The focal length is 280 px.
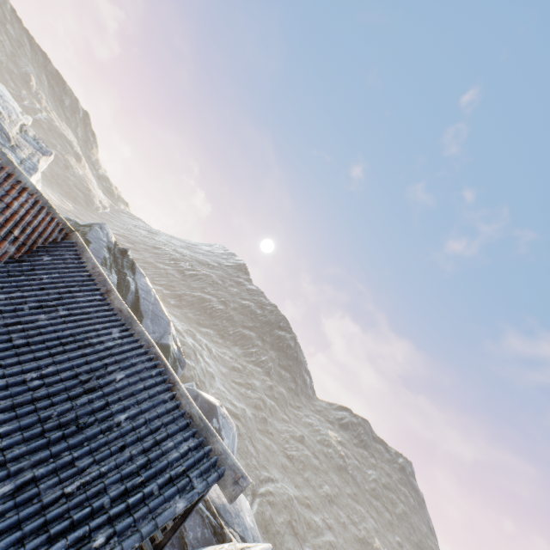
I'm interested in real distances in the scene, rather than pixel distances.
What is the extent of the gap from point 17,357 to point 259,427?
193 ft

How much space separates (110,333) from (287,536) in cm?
4300

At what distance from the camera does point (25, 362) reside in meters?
4.40

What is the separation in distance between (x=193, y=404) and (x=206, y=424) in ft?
1.42

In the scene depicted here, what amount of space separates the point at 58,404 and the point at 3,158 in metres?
5.47

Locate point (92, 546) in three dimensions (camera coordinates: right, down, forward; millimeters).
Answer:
(-2014, 3000, 3033)

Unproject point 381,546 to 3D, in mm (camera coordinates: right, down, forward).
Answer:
(20877, 53333, 54094)

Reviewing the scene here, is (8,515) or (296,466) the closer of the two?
(8,515)

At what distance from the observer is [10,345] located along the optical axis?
4.49m

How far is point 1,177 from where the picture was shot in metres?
5.96

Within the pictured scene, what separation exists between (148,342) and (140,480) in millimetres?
2519

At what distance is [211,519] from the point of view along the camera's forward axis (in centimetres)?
1314

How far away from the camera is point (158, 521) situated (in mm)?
3447

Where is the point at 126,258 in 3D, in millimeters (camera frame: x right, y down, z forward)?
(-12710, -1437, 23578)

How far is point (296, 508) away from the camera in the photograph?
4144 cm

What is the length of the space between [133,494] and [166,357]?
2049 centimetres

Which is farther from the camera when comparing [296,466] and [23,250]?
[296,466]

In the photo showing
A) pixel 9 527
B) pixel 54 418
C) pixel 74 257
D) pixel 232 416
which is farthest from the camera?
pixel 232 416

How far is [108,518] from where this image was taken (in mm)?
3281

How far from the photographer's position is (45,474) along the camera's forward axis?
3387 mm

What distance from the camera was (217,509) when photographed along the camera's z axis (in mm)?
16703

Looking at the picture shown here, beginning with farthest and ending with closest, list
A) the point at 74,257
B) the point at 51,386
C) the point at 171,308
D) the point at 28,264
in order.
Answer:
the point at 171,308 > the point at 74,257 > the point at 28,264 > the point at 51,386

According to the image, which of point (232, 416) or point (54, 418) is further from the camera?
point (232, 416)
